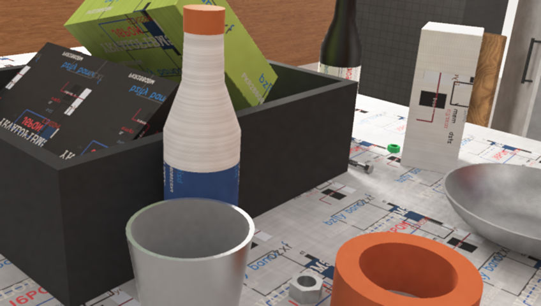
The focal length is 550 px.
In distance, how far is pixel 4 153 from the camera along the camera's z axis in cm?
44.0

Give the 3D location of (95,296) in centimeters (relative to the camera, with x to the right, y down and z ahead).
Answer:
(-14.2, 11.7, 45.0)

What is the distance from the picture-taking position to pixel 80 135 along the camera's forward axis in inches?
20.37

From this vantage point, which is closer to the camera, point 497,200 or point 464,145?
point 497,200

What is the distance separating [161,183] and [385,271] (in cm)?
20.6

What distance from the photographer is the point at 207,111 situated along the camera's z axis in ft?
1.325

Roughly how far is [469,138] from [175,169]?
59.9cm

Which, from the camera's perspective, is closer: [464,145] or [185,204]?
[185,204]

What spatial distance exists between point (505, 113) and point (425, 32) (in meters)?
1.689

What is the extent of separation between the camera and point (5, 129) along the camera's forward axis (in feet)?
1.500

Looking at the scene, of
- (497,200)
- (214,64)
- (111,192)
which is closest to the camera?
(214,64)

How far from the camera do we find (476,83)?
196.6cm

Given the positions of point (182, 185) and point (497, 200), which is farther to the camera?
point (497, 200)

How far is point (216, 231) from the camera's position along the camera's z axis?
41.2cm

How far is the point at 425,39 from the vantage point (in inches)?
27.04

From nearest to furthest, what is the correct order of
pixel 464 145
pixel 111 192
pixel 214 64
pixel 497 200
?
pixel 214 64 < pixel 111 192 < pixel 497 200 < pixel 464 145

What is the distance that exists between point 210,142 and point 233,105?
23.7 cm

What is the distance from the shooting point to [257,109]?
0.548m

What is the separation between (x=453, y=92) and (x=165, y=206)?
0.439m

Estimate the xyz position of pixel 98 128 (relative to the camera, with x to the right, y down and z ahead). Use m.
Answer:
(-0.159, -0.023, 0.514)

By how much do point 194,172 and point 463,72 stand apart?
41.6cm

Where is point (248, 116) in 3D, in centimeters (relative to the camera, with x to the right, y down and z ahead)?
(-2.1, -3.5, 53.4)

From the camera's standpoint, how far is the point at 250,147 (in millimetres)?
551
